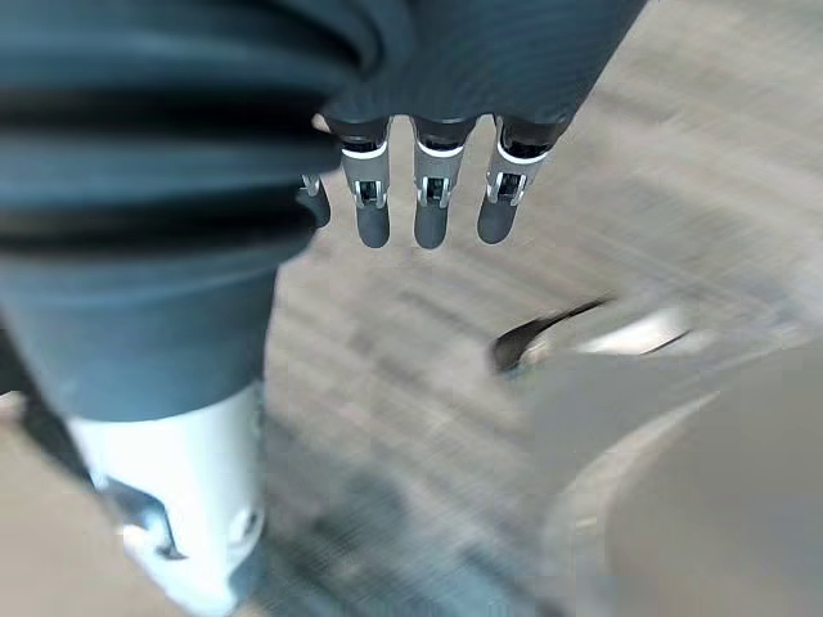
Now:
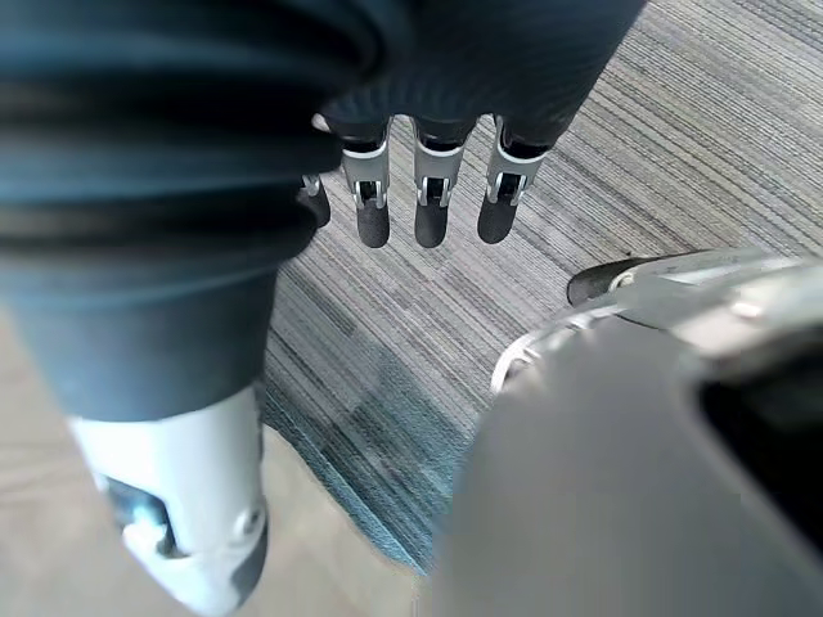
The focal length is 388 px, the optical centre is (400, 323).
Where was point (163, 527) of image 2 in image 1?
on the gripper
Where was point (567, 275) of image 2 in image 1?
[489, 344]
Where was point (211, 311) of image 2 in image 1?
on the gripper
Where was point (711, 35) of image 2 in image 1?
hidden
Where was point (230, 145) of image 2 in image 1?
on the gripper
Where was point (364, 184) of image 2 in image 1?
on the gripper
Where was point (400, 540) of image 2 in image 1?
out of view
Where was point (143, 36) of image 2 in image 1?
on the gripper
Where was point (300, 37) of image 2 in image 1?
on the gripper
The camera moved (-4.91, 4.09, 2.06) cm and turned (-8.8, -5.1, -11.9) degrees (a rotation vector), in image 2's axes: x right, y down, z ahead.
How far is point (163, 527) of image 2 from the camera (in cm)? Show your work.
Same point in image 1: it moves with the camera, so can't triangulate
Depth by eye ≈ 6.9 cm
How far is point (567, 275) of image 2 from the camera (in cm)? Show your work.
Same point in image 1: (489, 344)
Lens distortion: small
Corrected for the turn = (489, 344) rotated by (8.8, 5.1, 11.9) degrees = (526, 306)
Disparity in x = 526 - 567 = -41 px
Pixels from centre = 526 - 400 = 126 px
Depth = (focal length × move right - pixels from centre × move ahead) / disparity = (388 × (-4.91) - 126 × 2.06) / (-41) = (-1905.08 - 259.56) / (-41) = -2164.64 / (-41) = 52.8 cm
